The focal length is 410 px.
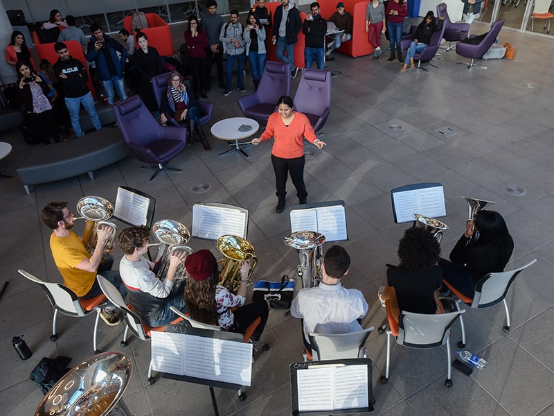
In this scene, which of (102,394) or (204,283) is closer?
(102,394)

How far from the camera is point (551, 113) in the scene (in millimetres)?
7831

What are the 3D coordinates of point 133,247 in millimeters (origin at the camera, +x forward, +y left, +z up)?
(3351, 1178, -326)

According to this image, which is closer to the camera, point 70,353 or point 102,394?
point 102,394

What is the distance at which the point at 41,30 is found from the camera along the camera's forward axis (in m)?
9.82

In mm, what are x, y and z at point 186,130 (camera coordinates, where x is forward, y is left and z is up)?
(6642, 1466, 1252)

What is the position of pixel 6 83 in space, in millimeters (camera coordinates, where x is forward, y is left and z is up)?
(8276, 5501, 2528)

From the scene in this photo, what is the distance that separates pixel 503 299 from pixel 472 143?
3963mm

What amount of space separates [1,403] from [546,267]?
559cm

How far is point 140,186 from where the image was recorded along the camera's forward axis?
6.37 meters

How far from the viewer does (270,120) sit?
16.9ft

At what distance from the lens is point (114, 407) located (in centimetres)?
256

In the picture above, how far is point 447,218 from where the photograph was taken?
214 inches

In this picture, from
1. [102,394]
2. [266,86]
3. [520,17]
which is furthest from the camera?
[520,17]

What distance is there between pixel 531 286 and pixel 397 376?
1921mm

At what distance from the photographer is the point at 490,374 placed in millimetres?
3627

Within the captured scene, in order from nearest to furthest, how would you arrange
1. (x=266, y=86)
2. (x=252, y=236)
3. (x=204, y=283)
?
1. (x=204, y=283)
2. (x=252, y=236)
3. (x=266, y=86)

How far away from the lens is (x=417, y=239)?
10.8 feet

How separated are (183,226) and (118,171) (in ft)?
10.5

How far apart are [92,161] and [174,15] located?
11145 millimetres

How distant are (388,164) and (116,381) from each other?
516 cm

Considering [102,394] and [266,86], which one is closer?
[102,394]

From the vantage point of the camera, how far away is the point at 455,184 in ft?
19.7
